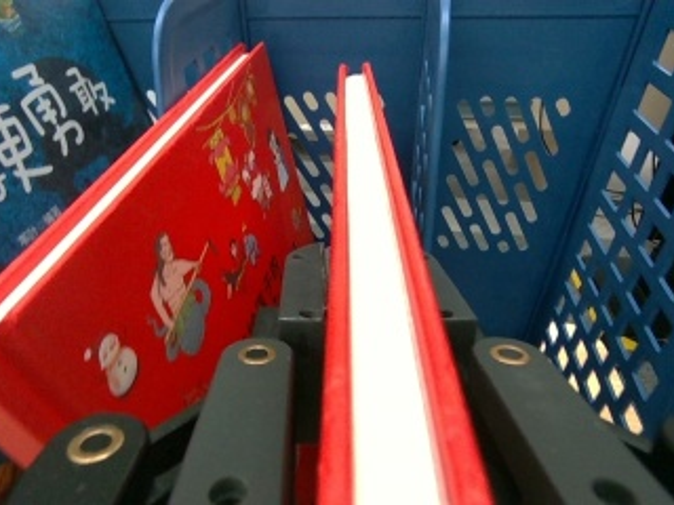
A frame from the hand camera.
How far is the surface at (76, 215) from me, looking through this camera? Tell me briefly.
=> 9.0 centimeters, roughly.
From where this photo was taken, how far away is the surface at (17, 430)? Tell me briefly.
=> 6.1 centimeters, roughly.
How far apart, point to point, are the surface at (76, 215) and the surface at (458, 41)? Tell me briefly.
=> Roughly 16.8 centimeters.
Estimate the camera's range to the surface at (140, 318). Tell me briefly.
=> 10.2 centimeters, roughly.
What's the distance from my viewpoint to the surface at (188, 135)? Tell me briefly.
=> Depth: 12.8 centimeters.
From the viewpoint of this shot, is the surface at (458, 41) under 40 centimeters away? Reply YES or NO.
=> YES.
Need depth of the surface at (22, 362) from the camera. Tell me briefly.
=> Maybe 7.1 centimeters.
